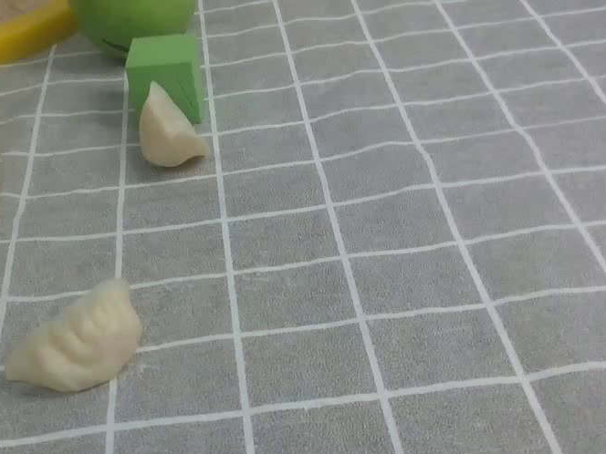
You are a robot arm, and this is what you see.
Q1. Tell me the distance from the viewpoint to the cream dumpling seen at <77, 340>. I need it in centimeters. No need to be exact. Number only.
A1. 30

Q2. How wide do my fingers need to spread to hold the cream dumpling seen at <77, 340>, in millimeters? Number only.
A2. 30

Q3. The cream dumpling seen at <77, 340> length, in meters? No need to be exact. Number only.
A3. 0.05

